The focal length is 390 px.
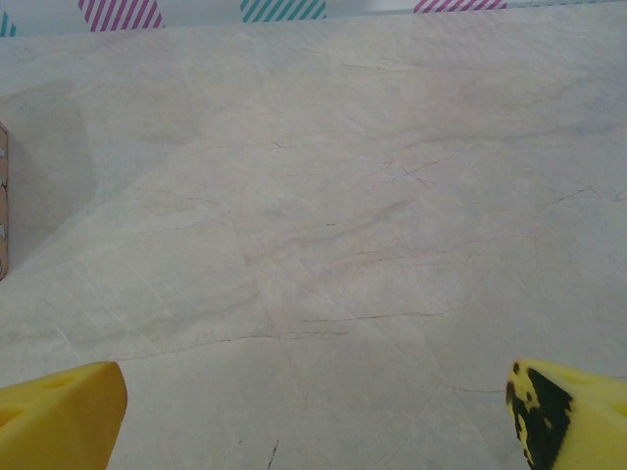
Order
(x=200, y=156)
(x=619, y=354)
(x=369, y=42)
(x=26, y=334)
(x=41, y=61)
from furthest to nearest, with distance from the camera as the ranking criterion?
(x=41, y=61) > (x=369, y=42) > (x=200, y=156) > (x=26, y=334) > (x=619, y=354)

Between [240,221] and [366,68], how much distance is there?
7.06 inches

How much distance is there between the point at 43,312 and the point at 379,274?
17.2 centimetres

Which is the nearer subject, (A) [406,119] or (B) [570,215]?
(B) [570,215]

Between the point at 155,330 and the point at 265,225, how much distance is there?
0.258ft

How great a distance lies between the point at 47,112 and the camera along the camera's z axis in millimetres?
316

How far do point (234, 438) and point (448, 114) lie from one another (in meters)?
0.236

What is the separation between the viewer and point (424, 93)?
0.282m

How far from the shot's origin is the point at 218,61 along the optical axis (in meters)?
0.341

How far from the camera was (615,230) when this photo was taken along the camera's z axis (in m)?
0.193

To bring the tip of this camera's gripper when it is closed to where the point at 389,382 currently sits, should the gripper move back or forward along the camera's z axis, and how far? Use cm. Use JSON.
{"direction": "forward", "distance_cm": 6.5}

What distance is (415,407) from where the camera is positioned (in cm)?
15.1

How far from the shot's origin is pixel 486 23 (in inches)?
13.44

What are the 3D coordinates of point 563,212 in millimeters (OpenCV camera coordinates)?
(135, -12, 203)

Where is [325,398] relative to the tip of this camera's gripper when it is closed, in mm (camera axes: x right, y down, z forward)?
(5, 31, 64)

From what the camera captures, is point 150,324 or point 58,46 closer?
point 150,324

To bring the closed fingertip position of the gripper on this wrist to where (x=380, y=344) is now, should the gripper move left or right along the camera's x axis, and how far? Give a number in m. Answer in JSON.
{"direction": "right", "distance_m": 0.030}

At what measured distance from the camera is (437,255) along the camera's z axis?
19.4 centimetres

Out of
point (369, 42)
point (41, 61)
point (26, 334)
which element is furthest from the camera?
point (41, 61)

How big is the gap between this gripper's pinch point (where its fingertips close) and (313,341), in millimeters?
80

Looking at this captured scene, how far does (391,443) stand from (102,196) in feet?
0.717

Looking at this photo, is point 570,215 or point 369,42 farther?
point 369,42

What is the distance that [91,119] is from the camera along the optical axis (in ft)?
0.992

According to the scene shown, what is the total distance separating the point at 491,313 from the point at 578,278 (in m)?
0.047

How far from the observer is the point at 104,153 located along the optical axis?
0.274 metres

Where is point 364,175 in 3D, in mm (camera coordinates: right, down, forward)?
(34, -37, 234)

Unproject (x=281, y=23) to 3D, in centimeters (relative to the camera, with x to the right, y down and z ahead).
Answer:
(-2.7, -21.1, 37.8)
